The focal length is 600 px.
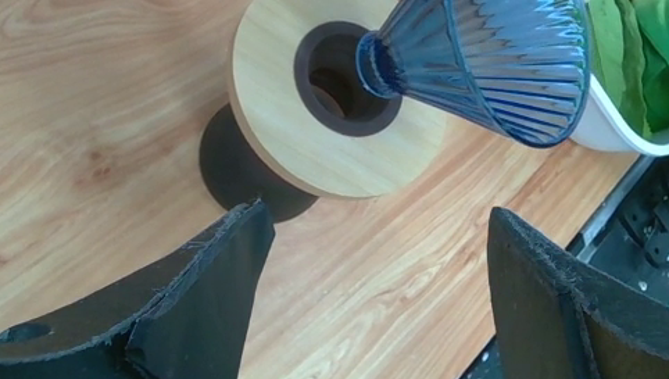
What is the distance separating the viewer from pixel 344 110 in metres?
0.313

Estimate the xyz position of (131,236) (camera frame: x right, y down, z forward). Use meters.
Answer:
(-0.124, 0.028, 0.380)

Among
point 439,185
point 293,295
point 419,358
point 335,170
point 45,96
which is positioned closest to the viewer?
point 335,170

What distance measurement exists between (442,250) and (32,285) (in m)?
0.281

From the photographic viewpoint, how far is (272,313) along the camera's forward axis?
0.408 metres

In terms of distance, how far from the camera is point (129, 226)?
38.1 cm

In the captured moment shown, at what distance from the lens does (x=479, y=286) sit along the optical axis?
48.1 cm

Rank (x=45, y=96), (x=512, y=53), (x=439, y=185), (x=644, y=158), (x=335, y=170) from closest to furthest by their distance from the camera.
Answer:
1. (x=512, y=53)
2. (x=335, y=170)
3. (x=45, y=96)
4. (x=439, y=185)
5. (x=644, y=158)

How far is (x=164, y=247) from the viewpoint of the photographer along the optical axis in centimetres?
38.8

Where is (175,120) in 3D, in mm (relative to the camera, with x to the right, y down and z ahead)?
(-105, -47, 405)

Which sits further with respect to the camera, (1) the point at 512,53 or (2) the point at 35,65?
(2) the point at 35,65

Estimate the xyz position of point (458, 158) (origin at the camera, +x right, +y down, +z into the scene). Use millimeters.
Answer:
(105, -26, 498)

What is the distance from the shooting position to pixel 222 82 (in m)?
0.424

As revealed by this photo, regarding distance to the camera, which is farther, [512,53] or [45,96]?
[45,96]

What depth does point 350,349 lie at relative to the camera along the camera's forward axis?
0.426m

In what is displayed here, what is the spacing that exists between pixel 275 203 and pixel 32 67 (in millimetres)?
171

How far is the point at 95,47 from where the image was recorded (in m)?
0.393

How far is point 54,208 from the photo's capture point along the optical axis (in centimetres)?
36.6

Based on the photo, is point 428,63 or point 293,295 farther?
point 293,295

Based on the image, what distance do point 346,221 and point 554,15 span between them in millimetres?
246

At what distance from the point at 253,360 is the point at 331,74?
0.645 feet

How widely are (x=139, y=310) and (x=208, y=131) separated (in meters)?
0.329

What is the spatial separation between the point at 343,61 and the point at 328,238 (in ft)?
0.540
